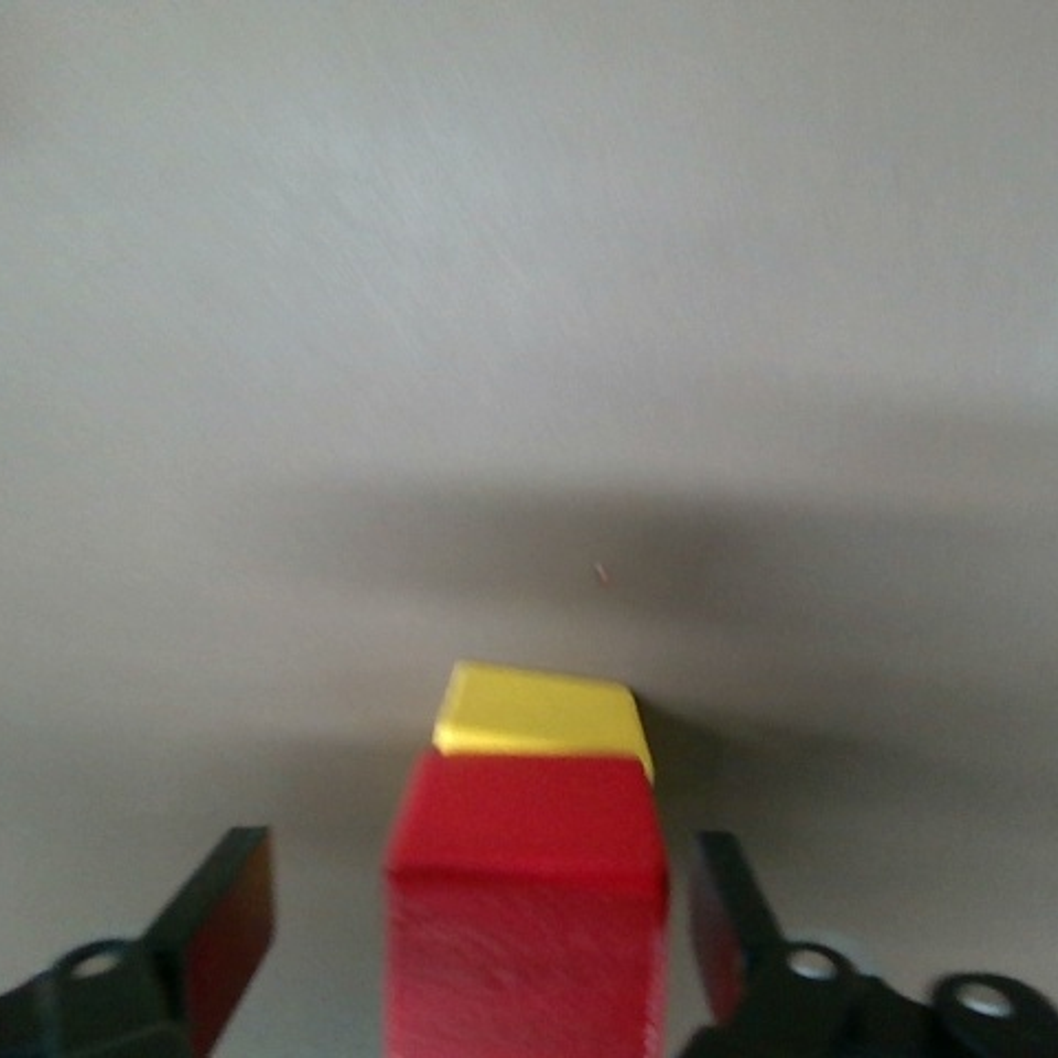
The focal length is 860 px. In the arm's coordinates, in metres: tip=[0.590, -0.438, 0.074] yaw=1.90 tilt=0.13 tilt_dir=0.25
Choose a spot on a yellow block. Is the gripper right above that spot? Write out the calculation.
Yellow block: pixel (497, 710)
Spot straight below the gripper: (482, 861)
Offset right in the image ≈ -0.001 m
Offset up in the image ≈ 0.004 m
Image right, in the arm's axes = (cos(yaw), sin(yaw)) = (cos(1.90), sin(1.90)) = (-0.323, 0.946)
Image up, in the arm's axes = (-sin(yaw), cos(yaw)) = (-0.946, -0.323)
Move = offset right × image right + offset up × image up = -0.001 × (-0.323, 0.946) + 0.004 × (-0.946, -0.323) = (-0.003, -0.002) m
New position = tip + move = (0.590, -0.438) + (-0.003, -0.002) = (0.587, -0.440) m
Distance to move = √((-0.003)² + (-0.002)²) = 0.004 m
Lined up (within 0.02 m)? 0.004 < 0.02, so yes
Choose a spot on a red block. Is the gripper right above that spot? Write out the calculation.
Red block: pixel (525, 860)
Spot straight below the gripper: (482, 861)
Offset right in the image ≈ 0.009 m
Offset up in the image ≈ 0.003 m
Image right, in the arm's axes = (cos(yaw), sin(yaw)) = (cos(1.90), sin(1.90)) = (-0.323, 0.946)
Image up, in the arm's axes = (-sin(yaw), cos(yaw)) = (-0.946, -0.323)
Move = offset right × image right + offset up × image up = 0.009 × (-0.323, 0.946) + 0.003 × (-0.946, -0.323) = (-0.006, 0.008) m
New position = tip + move = (0.590, -0.438) + (-0.006, 0.008) = (0.584, -0.430) m
Distance to move = √((-0.006)² + 0.008²) = 0.010 m
Lined up (within 0.02 m)? 0.010 < 0.02, so yes
